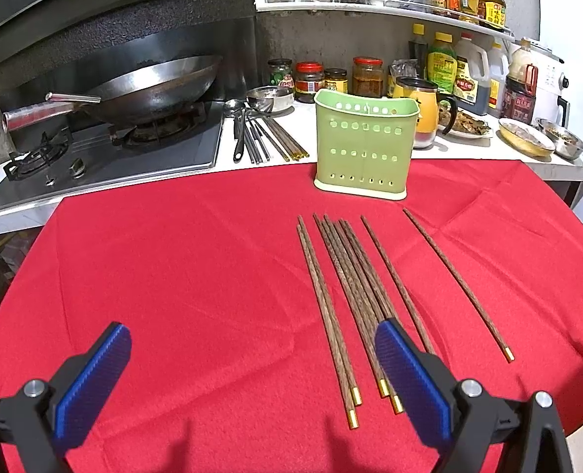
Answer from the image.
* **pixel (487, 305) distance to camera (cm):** 29
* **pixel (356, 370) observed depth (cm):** 24
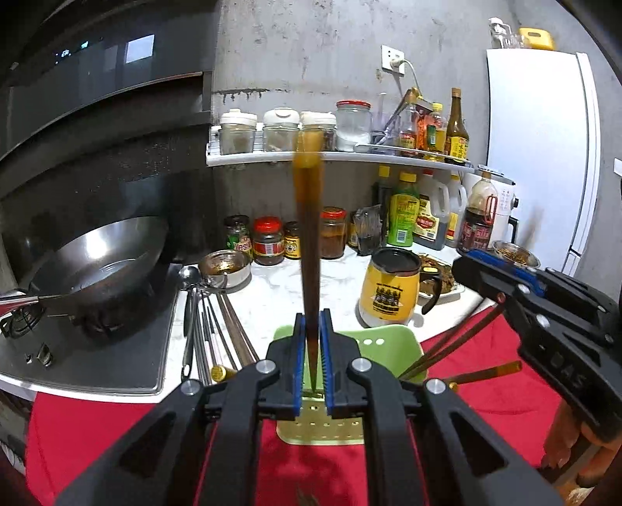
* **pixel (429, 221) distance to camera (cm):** 71
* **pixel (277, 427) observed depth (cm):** 24
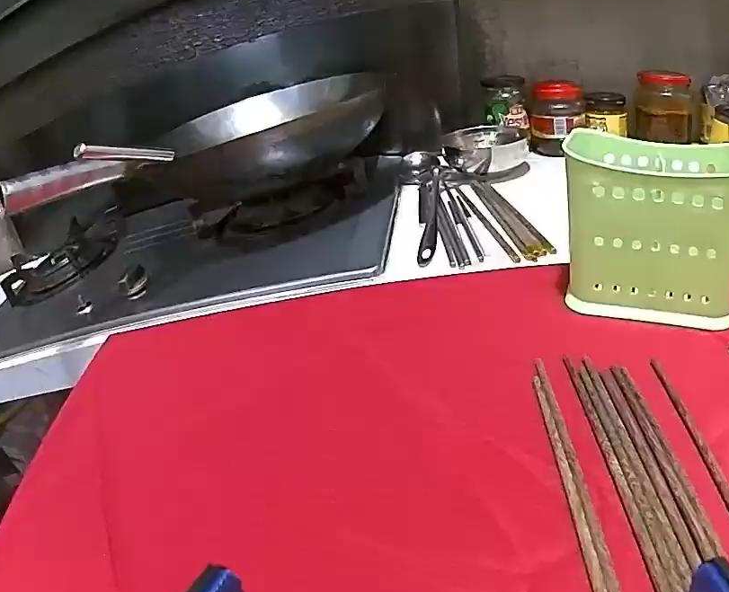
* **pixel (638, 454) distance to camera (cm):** 28
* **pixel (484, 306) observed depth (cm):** 46
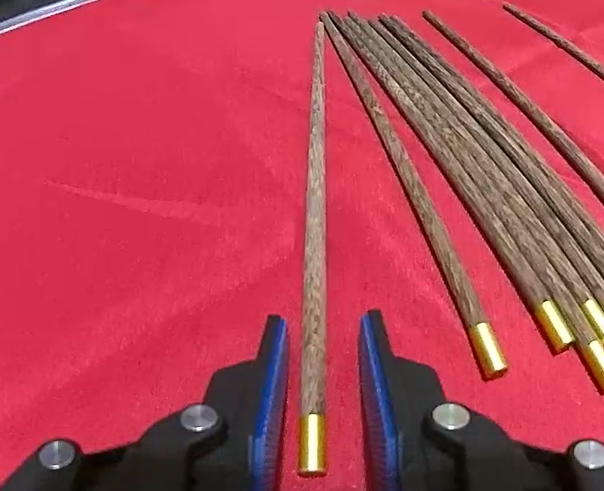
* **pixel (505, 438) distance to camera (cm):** 7
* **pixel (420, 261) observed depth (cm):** 15
